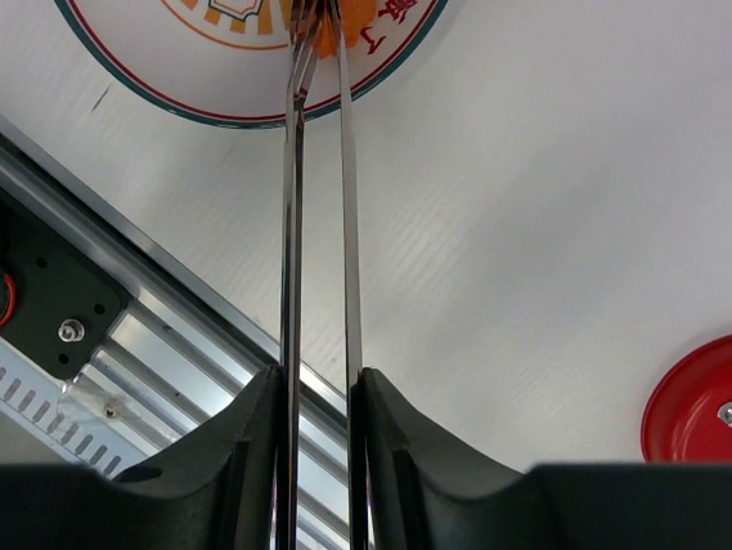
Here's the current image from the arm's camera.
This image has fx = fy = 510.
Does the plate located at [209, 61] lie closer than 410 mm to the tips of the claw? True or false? true
